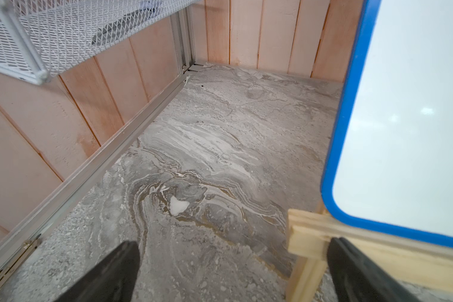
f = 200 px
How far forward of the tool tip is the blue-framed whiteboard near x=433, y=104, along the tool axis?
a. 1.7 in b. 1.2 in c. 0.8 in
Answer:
c.
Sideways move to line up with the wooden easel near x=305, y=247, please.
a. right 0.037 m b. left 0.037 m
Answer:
a.
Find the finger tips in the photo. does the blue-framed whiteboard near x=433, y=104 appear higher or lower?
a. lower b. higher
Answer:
b.
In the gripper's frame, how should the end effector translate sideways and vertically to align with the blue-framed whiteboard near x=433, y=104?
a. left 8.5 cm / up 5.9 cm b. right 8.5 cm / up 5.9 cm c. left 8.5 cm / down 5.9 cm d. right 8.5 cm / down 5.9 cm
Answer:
b.
